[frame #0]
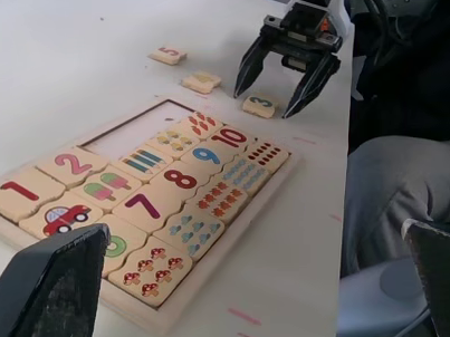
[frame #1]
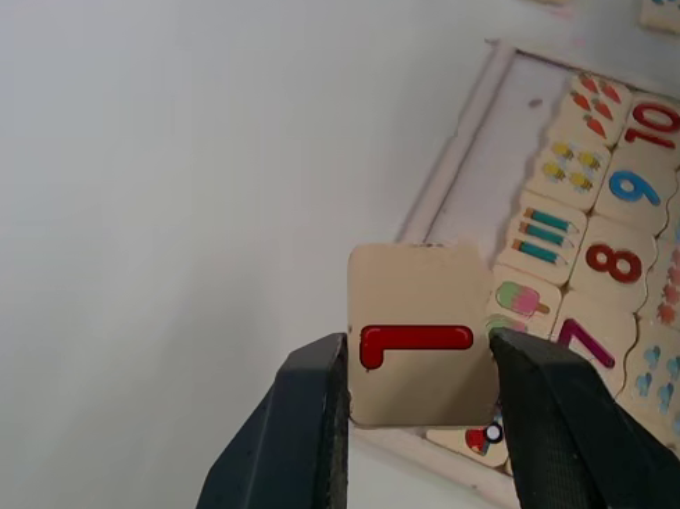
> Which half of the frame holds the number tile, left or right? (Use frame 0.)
Left
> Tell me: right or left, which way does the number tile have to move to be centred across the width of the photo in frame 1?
Left
